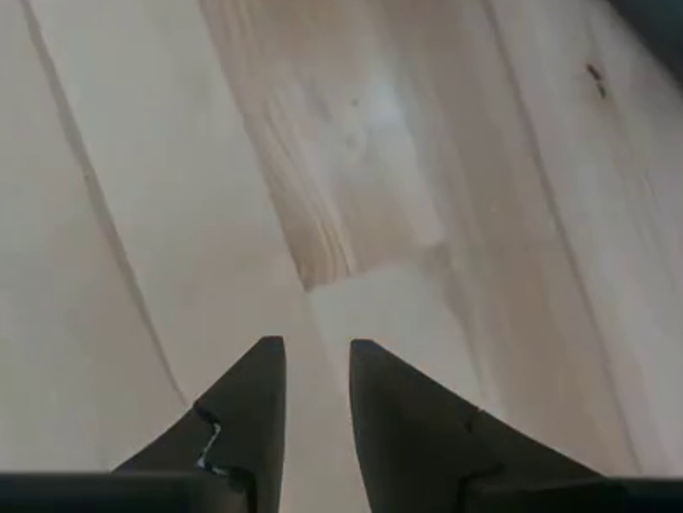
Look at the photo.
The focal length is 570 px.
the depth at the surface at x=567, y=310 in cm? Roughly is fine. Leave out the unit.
18

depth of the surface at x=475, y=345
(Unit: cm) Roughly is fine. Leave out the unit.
17

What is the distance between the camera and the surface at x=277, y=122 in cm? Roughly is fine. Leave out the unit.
16

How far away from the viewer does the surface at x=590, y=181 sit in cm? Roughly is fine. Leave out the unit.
18

